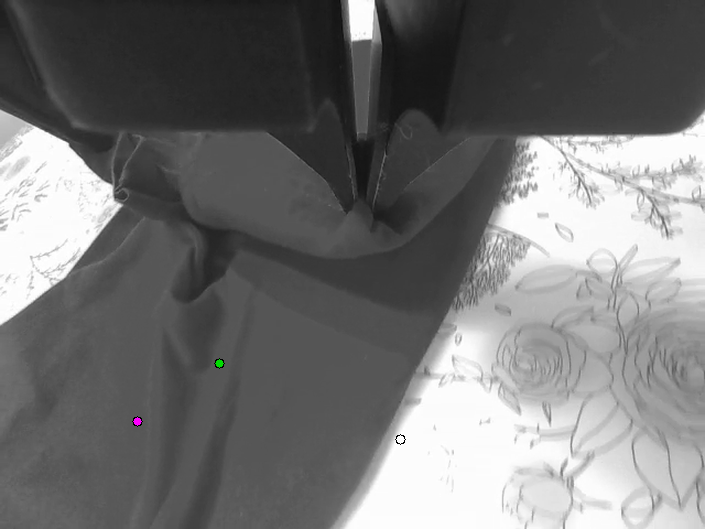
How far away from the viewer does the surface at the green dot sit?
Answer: Measured from the camera, the surface at the green dot is 184 mm away.
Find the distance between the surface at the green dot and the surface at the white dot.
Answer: Taking depth into account, the surface at the green dot and the surface at the white dot are 85 mm apart.
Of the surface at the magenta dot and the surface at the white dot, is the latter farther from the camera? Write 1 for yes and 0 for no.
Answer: 0
